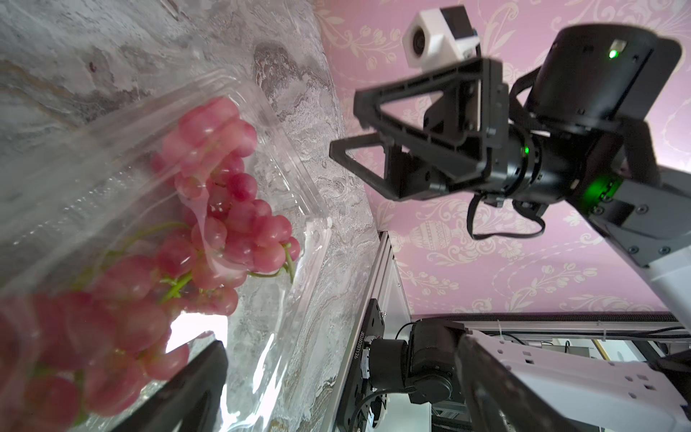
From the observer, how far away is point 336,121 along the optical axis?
0.448m

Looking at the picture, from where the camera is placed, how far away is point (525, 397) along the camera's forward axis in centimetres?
6.4

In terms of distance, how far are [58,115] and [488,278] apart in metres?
0.737

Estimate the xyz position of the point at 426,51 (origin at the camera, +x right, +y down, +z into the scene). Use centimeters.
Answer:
(6.9, -12.3, 19.8)

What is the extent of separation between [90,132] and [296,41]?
1.001 ft

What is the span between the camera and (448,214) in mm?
578

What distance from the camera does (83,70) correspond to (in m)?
0.130

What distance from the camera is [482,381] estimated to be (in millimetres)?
79

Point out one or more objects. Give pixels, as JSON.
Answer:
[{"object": "clear container", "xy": [299, 179]}]

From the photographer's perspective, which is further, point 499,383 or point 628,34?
point 628,34

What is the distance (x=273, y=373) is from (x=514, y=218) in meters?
0.561

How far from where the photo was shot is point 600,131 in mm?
174

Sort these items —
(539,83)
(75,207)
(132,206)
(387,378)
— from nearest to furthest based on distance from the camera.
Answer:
(75,207) → (132,206) → (539,83) → (387,378)

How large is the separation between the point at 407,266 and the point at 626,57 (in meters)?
0.567

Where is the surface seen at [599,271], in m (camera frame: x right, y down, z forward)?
(0.560, 0.122, 0.527)

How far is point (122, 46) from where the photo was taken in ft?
0.488

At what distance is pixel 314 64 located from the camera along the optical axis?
396mm

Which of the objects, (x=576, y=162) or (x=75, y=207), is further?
(x=576, y=162)
